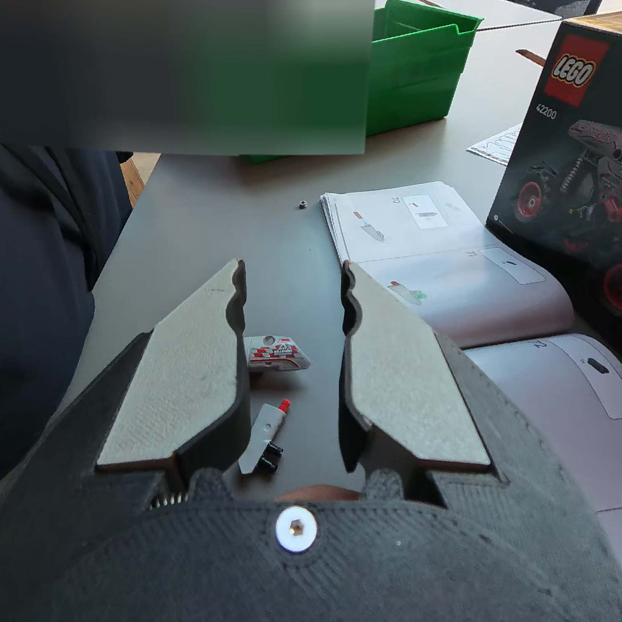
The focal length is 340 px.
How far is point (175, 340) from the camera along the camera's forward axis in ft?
0.294

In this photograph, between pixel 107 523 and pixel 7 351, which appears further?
pixel 7 351

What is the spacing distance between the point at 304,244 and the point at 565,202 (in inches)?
7.35

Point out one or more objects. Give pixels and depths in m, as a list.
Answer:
- open instruction booklet [438, 263]: 0.261 m
- small grey bush [302, 204]: 0.339 m
- black set box [608, 171]: 0.190 m

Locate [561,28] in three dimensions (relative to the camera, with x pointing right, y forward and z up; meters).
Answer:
(0.142, 0.194, 0.162)

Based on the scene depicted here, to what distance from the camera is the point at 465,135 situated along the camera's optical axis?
1.340 ft

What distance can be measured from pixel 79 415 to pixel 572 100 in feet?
0.907

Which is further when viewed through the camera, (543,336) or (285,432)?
(543,336)

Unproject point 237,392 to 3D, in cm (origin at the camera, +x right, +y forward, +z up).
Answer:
(-1.7, 7.6, -1.8)

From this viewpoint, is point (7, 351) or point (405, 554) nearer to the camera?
point (405, 554)

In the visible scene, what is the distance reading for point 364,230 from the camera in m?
0.301

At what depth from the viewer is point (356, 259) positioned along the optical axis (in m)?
0.275

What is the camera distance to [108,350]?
0.790 ft

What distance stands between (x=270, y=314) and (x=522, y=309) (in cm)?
16.6

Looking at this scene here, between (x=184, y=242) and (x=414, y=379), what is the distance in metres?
0.288

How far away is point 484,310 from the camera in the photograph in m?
0.219

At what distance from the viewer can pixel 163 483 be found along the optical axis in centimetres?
6.1

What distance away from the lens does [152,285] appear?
28.1 cm
